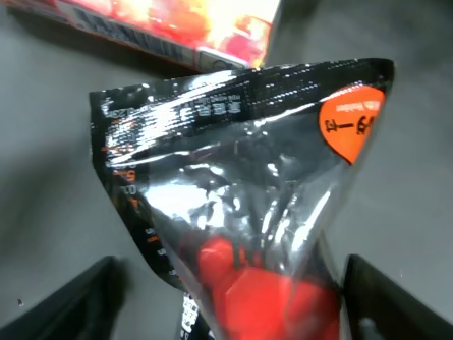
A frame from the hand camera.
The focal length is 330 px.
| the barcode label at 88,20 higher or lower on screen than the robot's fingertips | higher |
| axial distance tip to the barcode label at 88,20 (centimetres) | 1.4 |
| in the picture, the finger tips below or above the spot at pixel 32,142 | below |
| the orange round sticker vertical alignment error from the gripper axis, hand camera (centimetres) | 4.9 up |
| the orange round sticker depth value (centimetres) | 7.8 |
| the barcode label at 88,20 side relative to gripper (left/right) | left |
